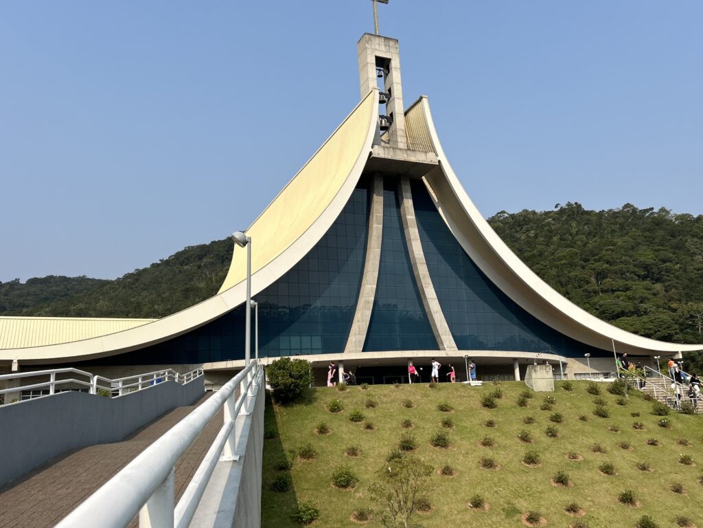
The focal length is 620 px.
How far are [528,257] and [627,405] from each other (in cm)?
4254

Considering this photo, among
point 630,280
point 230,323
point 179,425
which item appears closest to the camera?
point 179,425

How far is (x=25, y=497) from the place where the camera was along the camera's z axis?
5.72 meters

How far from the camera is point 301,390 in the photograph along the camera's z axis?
1964 centimetres

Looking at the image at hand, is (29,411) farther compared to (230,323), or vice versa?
(230,323)

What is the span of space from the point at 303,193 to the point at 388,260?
8834 millimetres

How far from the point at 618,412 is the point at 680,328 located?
40460 mm

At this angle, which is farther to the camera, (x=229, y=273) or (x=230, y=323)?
(x=229, y=273)

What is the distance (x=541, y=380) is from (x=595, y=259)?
1803 inches

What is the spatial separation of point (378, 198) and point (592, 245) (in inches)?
1720

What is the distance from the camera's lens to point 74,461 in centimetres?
764

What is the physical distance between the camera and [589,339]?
104 ft

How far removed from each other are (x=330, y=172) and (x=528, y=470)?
811 inches

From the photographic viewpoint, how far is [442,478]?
1498 centimetres

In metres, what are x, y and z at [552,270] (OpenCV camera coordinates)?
(19.38, 0.63, 59.44)

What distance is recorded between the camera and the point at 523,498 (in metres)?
14.2

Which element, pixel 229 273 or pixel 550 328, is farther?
pixel 229 273

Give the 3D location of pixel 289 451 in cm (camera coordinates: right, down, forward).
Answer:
(-160, 482, 1586)

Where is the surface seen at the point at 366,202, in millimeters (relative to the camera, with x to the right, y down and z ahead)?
(742, -3090, 30969)

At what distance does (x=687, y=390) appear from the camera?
2386cm

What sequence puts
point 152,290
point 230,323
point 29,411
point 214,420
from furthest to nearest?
1. point 152,290
2. point 230,323
3. point 214,420
4. point 29,411

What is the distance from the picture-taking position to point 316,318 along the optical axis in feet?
91.8

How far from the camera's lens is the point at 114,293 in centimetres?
7406
